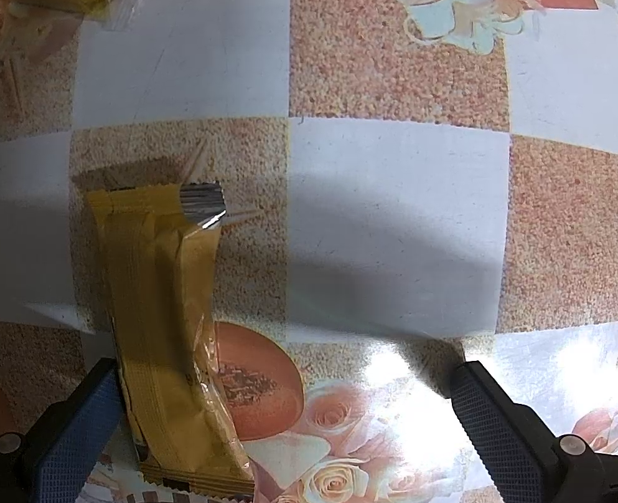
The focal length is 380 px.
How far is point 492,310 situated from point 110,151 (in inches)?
5.86

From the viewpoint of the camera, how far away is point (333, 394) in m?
0.132

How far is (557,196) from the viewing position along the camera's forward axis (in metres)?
0.127

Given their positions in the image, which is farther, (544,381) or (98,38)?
(544,381)

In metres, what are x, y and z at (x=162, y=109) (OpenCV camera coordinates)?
(-0.049, -0.048, 0.116)

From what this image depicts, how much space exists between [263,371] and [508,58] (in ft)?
0.484

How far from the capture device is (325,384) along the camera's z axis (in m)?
0.131

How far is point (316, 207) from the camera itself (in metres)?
0.123

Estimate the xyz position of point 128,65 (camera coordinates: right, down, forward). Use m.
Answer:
(-0.062, -0.065, 0.112)

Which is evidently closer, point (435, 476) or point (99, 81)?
point (99, 81)

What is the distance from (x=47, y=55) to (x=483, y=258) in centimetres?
18.2

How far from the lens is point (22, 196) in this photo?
11.6 cm

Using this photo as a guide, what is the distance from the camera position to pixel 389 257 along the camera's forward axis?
12.7 cm

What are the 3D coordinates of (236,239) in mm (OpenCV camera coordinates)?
(-24, -4, 123)

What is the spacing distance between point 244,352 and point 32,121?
4.69 inches

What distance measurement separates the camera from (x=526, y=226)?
128mm

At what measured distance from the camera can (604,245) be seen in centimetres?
13.0

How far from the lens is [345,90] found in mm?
118

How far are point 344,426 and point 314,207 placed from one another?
0.266ft
